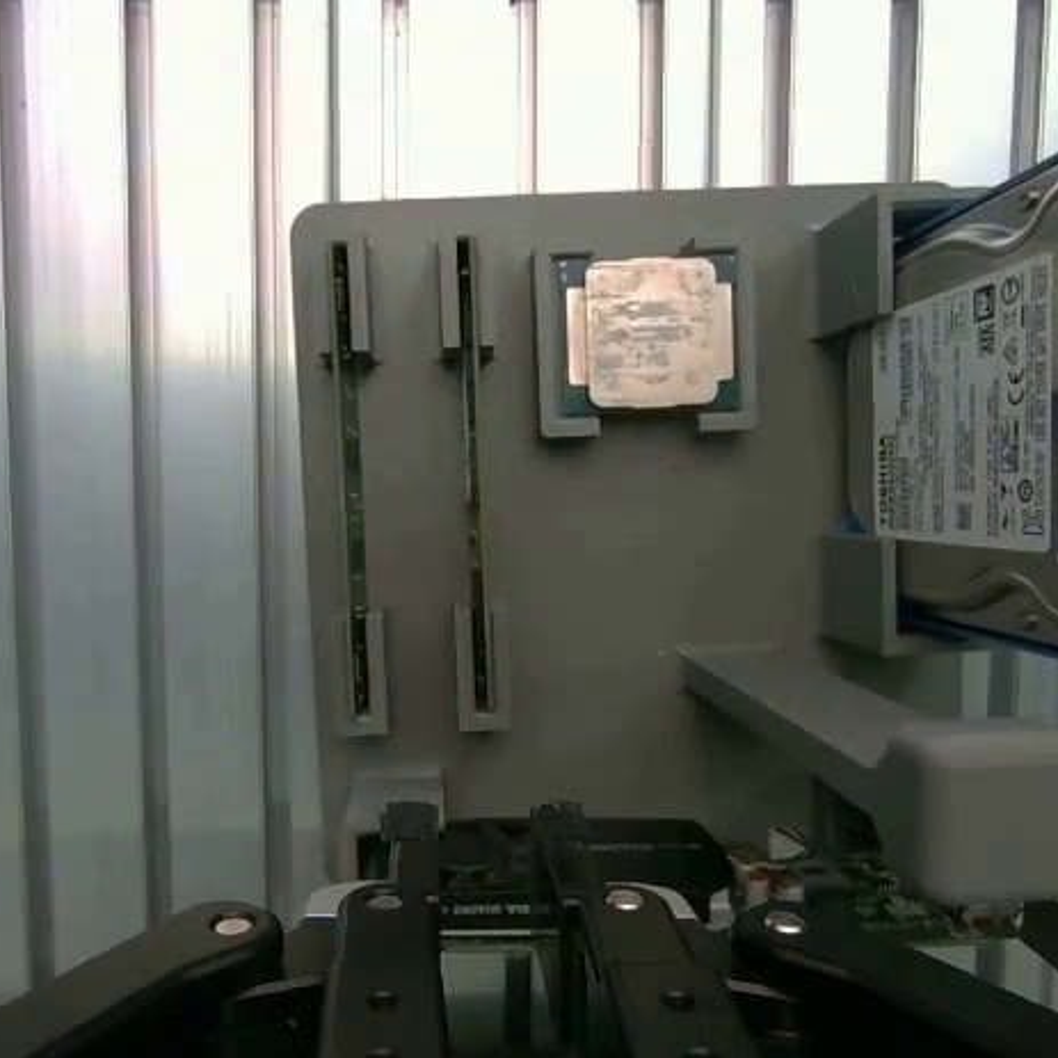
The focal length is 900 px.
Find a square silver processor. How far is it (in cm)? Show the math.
Position in the image: (654, 332)
Edges: (570, 333), (732, 333)
Size in pixels = 732 − 570 = 162 px
True size ≈ 4.8 cm
Depth = focal length × true size ÷ size in pixels = 900 × 4.8 ÷ 162 = 26.7 cm
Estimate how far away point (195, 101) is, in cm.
27.9
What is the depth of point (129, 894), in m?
0.294
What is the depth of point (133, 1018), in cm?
8.4
